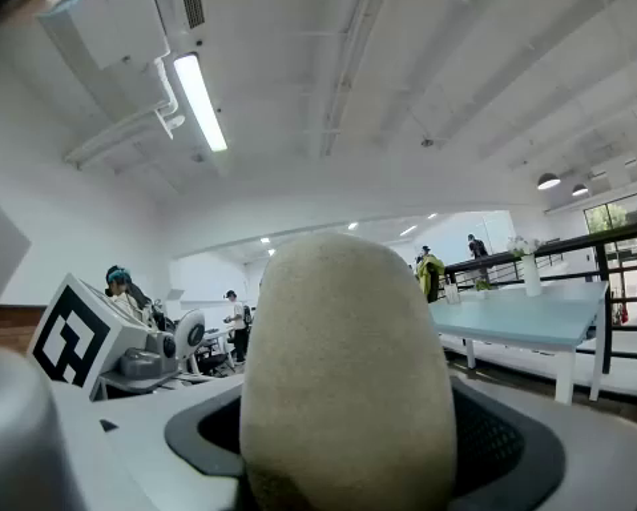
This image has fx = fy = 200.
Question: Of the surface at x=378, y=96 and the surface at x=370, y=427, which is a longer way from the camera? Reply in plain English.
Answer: Measured from the camera, the farther of the surface at x=378, y=96 and the surface at x=370, y=427 is the surface at x=378, y=96.

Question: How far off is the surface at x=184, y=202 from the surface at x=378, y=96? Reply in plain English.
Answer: The real-world distance between the surface at x=378, y=96 and the surface at x=184, y=202 is approximately 335 centimeters.

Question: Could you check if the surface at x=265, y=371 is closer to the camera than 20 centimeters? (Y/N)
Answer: Y

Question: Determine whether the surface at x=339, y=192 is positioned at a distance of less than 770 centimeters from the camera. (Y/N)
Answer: Y

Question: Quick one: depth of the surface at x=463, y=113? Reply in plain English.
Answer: In camera coordinates, the surface at x=463, y=113 has a depth of 260 centimeters.

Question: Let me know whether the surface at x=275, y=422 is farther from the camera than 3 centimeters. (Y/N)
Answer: Y

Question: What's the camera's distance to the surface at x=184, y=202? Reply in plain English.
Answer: Measured from the camera, the surface at x=184, y=202 is 314 centimeters away.

